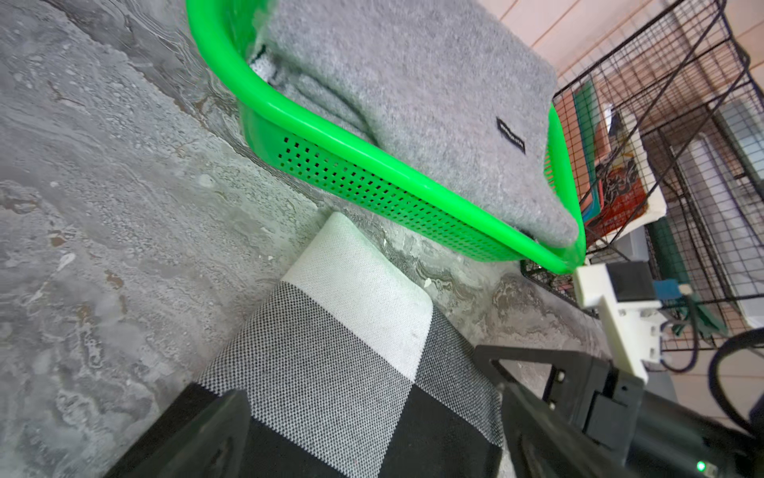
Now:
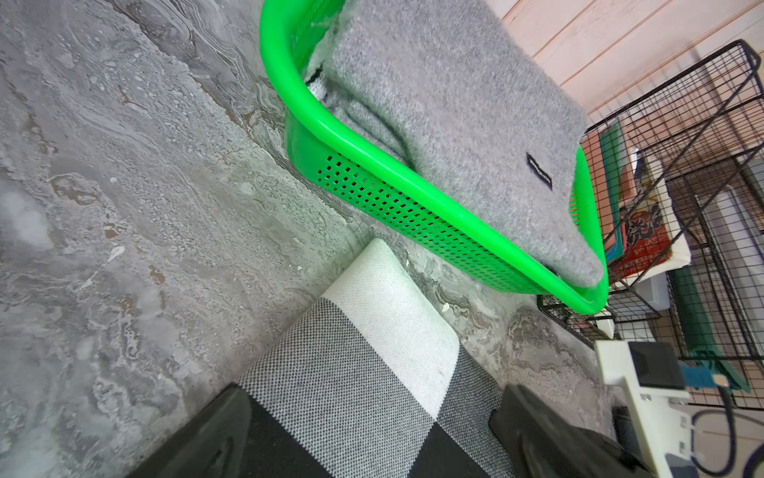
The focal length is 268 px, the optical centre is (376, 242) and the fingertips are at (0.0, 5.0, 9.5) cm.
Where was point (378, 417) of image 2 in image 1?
[354, 390]
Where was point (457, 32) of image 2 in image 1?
out of view
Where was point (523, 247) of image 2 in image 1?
[497, 214]
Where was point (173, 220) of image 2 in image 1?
[127, 220]
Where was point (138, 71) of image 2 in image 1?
[69, 65]
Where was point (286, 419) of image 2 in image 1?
[255, 408]
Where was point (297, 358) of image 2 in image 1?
[258, 346]
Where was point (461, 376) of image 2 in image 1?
[437, 333]
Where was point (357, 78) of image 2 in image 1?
[300, 48]
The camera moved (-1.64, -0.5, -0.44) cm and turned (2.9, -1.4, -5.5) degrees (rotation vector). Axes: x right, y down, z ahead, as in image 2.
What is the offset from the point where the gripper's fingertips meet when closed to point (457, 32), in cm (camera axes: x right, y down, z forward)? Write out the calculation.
In image 1: out of view, so can't triangulate
Depth ≈ 22.5 cm
Right of the camera ≈ 6.8 cm
Down from the camera ≈ -16.6 cm
Offset = (right, down, depth) − fingertips = (6.8, -16.6, 22.5) − (0.0, 5.0, 9.5) = (6.8, -21.6, 13.0) cm
Between the fingers? no
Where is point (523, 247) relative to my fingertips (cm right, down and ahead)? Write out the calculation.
In image 1: (497, 214)
Lens distortion: small
Without the rotation = (497, 214) rotated by (-2.9, 1.4, 5.5) degrees = (506, 240)
Parallax in x = 506 − 523 = -17 px
Pixels from centre = 506 − 376 = 130 px
Depth = (focal length × move right − pixels from centre × move ahead) / parallax = (268 × (-1.64) − 130 × (-0.44)) / (-17) = (-439.52 − (-57.2)) / (-17) = -382.32 / (-17) = 22.5 cm
Right of the camera = (x − centre x) × depth / focal length = (523 − 376) × 22.5 / 268 = 12.3 cm
Down from the camera = (y − centre y) × depth / focal length = (247 − 242) × 22.5 / 268 = 0.4 cm
Offset = (right, down, depth) − fingertips = (12.3, 0.4, 22.5) − (0.0, 5.0, 9.5) = (12.3, -4.6, 13.0) cm
Between the fingers? no
